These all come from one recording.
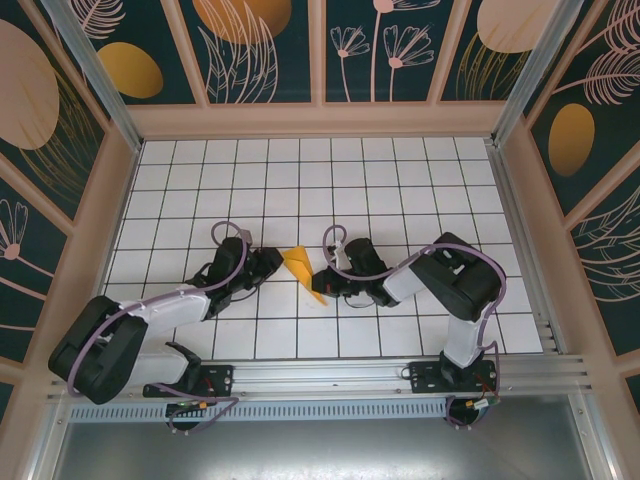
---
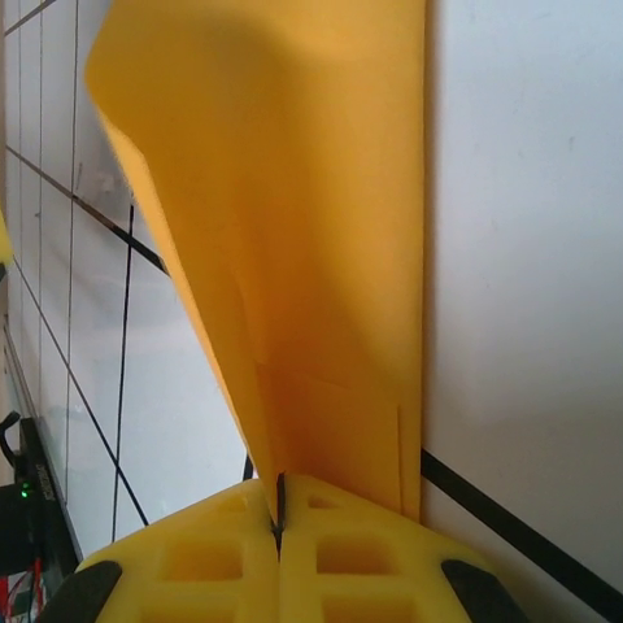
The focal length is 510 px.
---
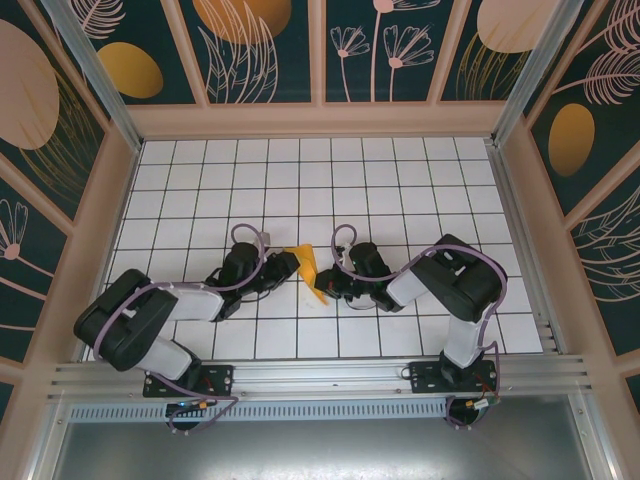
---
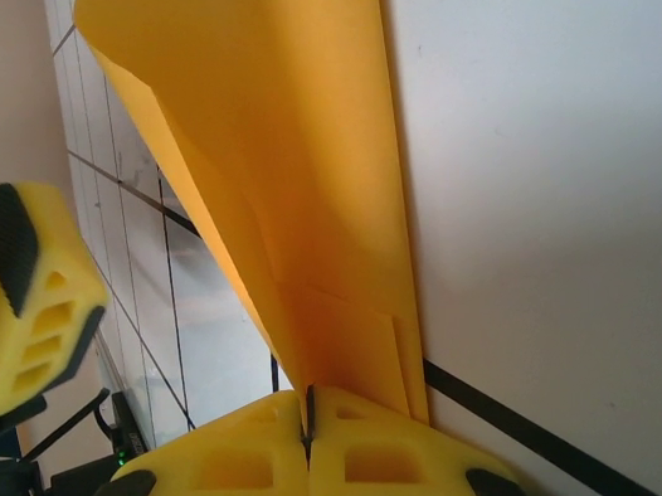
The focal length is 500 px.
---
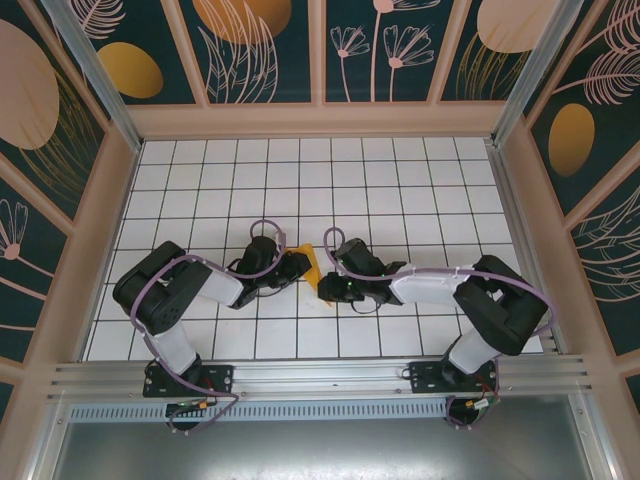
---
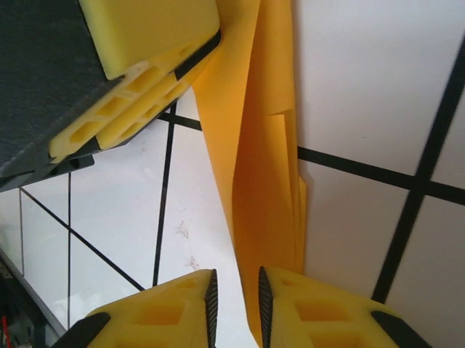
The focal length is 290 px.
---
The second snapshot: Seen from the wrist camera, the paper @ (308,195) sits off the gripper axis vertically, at 0.052 m up.
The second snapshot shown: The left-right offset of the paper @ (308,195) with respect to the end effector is 0.005 m right.
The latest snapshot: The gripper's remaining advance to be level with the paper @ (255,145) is 0.029 m.
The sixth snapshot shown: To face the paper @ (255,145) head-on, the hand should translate 0.006 m right and 0.037 m up.
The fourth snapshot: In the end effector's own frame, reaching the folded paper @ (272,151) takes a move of 0.007 m left, 0.046 m up and 0.017 m forward.
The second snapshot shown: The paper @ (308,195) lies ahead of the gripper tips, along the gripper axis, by 0.019 m.
